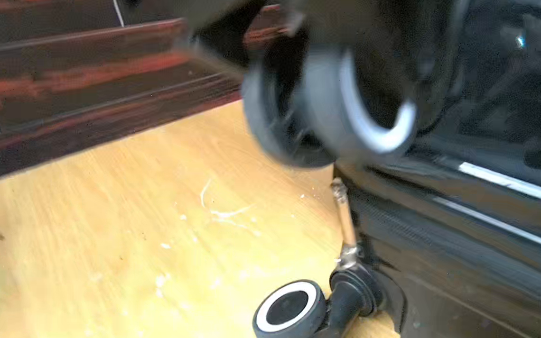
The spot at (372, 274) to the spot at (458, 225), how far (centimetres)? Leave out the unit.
8.2

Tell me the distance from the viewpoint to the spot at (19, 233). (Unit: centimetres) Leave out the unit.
44.2

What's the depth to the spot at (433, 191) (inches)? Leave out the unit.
6.0

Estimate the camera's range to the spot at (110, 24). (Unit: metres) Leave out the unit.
0.627

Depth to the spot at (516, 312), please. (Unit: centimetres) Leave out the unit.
13.5

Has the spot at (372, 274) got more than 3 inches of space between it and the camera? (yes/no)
yes

